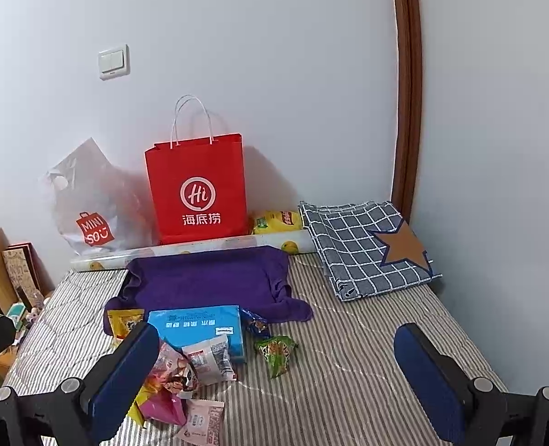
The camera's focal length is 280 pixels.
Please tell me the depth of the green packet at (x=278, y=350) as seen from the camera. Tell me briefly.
Roughly 363 millimeters from the viewpoint.
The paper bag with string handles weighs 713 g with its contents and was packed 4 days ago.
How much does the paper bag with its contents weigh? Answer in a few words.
713 g
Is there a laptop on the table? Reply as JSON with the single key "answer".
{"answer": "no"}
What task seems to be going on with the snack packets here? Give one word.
Sorting
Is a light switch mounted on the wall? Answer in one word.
Yes
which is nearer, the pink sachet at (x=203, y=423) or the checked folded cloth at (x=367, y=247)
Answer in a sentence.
It's the pink sachet.
